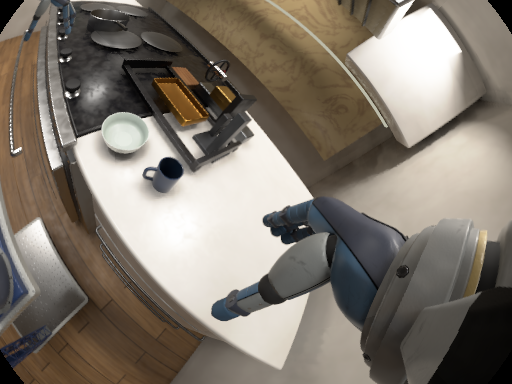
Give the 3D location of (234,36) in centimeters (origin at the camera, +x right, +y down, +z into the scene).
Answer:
(-28.2, -203.9, 175.0)

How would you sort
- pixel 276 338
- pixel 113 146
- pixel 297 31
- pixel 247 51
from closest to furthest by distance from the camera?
1. pixel 113 146
2. pixel 276 338
3. pixel 297 31
4. pixel 247 51

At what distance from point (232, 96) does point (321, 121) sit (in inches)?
54.93

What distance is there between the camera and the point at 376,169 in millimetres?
1589

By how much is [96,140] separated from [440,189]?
1650mm

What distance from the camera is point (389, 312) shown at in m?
0.031

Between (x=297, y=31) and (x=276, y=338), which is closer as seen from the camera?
(x=276, y=338)

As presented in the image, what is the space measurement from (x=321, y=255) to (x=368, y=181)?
71.46 inches

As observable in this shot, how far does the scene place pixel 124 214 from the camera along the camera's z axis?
0.380 metres

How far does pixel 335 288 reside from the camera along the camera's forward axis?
6.1cm

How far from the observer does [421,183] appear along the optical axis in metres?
0.890

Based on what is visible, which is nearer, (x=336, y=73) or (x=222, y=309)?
(x=222, y=309)

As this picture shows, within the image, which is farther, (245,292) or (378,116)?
(378,116)

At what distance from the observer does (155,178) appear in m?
0.449

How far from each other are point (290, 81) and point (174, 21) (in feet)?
9.995

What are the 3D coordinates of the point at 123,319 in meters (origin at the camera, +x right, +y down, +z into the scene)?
(-0.879, 0.846, 0.759)

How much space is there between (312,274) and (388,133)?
2705 millimetres

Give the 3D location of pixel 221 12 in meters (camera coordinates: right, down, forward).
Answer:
(-0.480, -2.497, 1.603)

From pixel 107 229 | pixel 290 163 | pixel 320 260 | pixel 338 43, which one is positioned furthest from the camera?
pixel 290 163

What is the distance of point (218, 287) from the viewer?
472mm

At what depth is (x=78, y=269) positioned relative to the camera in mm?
696

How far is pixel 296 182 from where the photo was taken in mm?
1157

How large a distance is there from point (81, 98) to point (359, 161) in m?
2.664
